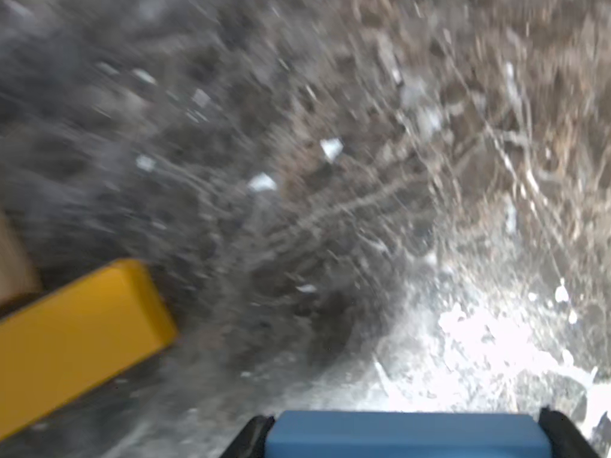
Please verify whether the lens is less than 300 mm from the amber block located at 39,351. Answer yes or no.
Yes.
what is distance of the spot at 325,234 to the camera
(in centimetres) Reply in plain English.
The spot at 325,234 lies at roughly 15.3 cm from the camera.
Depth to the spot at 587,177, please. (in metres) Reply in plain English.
From where the picture was taken, the spot at 587,177 is about 0.151 m away.
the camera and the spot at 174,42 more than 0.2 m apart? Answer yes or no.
No.
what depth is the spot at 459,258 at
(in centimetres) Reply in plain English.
The camera sees the spot at 459,258 at a depth of 15.2 cm.
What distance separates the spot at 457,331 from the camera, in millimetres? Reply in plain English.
The spot at 457,331 is at a depth of 152 mm.
